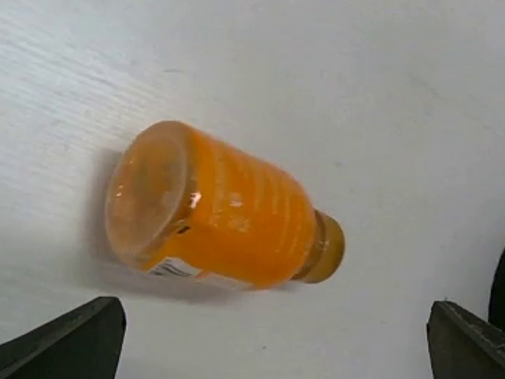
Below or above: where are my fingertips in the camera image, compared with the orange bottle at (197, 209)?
The fingertips appear below the orange bottle at (197, 209) in the camera image.

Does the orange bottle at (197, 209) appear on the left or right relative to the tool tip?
That's left.

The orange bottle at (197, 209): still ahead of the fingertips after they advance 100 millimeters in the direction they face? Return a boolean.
False

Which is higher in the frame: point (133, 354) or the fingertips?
In the frame, the fingertips appear higher than point (133, 354).

